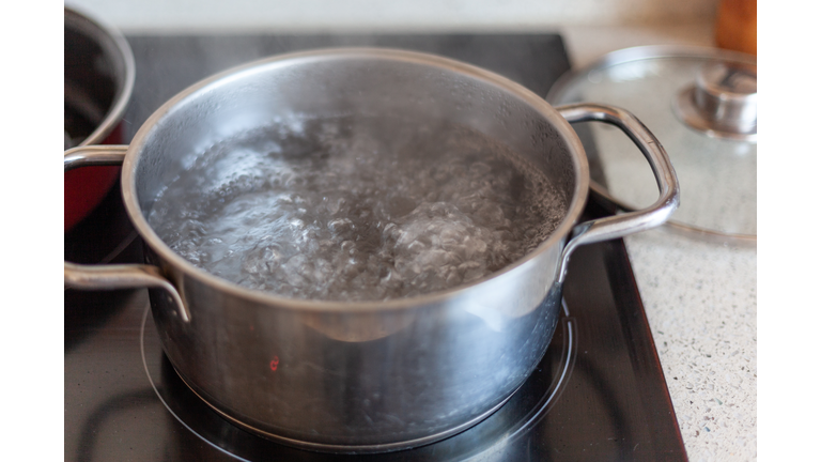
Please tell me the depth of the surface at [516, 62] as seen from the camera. around 68.0 centimetres
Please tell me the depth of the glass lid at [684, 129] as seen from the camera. around 59.6 centimetres
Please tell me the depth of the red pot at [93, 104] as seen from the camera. around 58.8 centimetres
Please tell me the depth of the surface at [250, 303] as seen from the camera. around 34.9 centimetres
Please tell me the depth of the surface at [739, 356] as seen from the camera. around 46.8 centimetres
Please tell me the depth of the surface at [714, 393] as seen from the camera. around 44.9 centimetres
